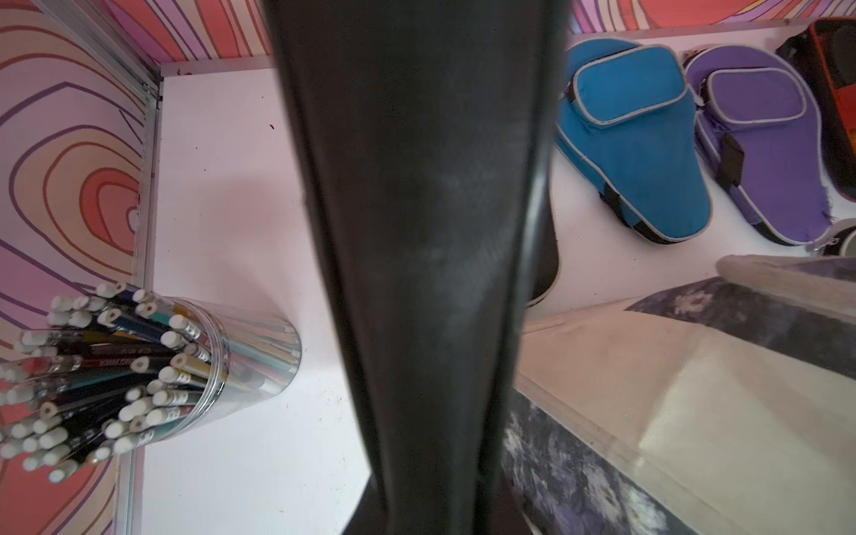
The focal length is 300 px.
Width across the blue cover at column 625, row 136, please.

0.168 metres wide.

Longest side of the blue cover at column 625, row 136 — how long?

0.269 metres end to end.

